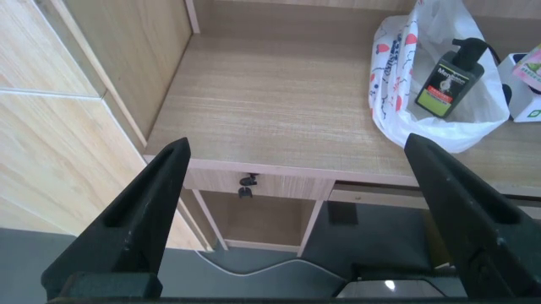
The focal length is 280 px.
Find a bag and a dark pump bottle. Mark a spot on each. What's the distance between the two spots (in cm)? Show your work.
Bag: pixel (414, 37), depth ≈ 45.3 cm
Dark pump bottle: pixel (457, 72), depth ≈ 41.2 cm
Offset in the image plane ≈ 8.1 cm
Depth offset = 45.3 - 41.2 = 4.1 cm
Total distance = √(offset in the image plane² + depth offset²) = √(8.1² + 4.1²) = 9.1 cm
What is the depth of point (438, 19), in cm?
54.0
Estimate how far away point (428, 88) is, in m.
0.460
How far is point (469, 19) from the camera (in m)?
0.482
